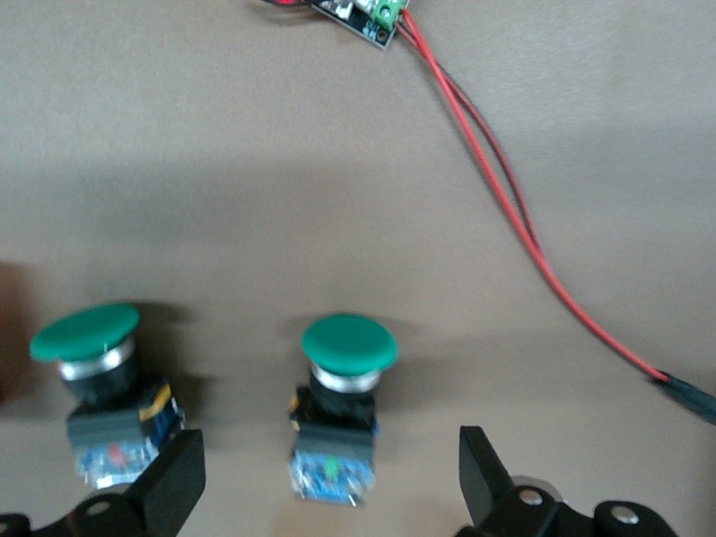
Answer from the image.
The approach depth from the fingertips to the green-capped button at pixel (87, 332) is about 0.4in.
The horizontal and vertical correction to target the green-capped button at pixel (87, 332) is 3.9in left and 1.5in up.
